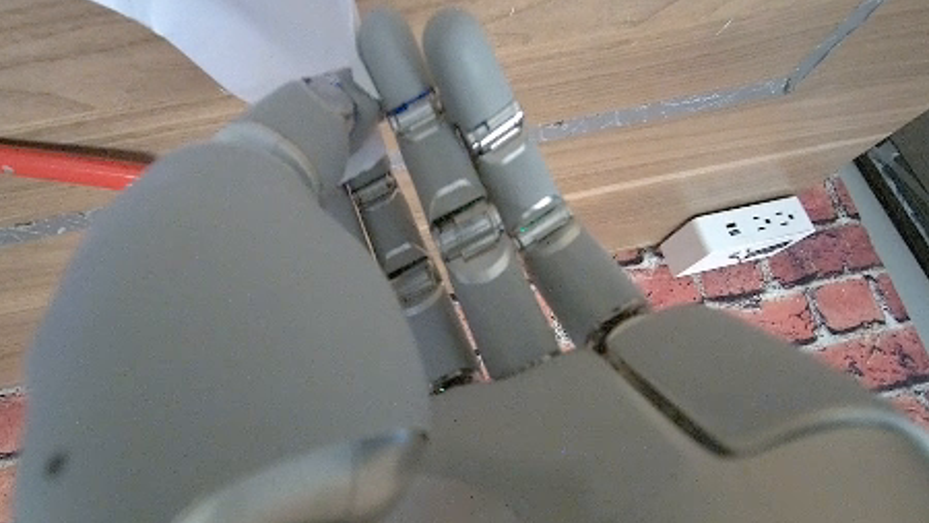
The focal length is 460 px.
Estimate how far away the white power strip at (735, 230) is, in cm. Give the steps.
Physical size ≈ 6.1 cm
Edges: (731, 209), (742, 261)
Size in the image = √((742 − 731)² + (261 − 209)²) = 53 px
Distance = focal length × physical size / size in the image = 460 × 6.1 / 53 = 52.9 cm
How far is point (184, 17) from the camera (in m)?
0.173
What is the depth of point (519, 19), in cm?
23.2
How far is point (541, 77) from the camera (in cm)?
27.4
